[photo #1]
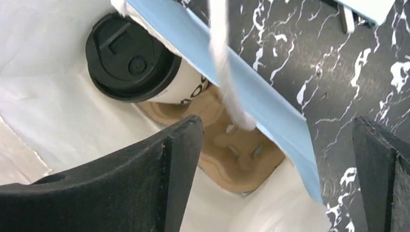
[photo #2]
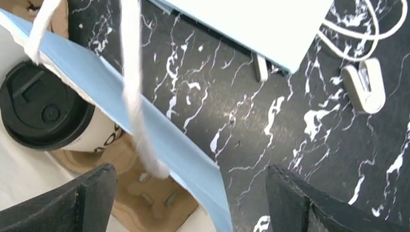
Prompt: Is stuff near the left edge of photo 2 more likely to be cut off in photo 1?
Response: No.

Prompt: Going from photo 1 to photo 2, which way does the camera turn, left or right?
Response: Right.

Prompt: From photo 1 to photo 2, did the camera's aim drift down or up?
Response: Up.

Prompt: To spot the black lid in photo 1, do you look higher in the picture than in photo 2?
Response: Yes.

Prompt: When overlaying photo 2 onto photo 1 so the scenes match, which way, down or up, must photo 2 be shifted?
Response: Up.

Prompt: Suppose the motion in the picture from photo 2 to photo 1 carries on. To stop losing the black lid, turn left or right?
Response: Right.

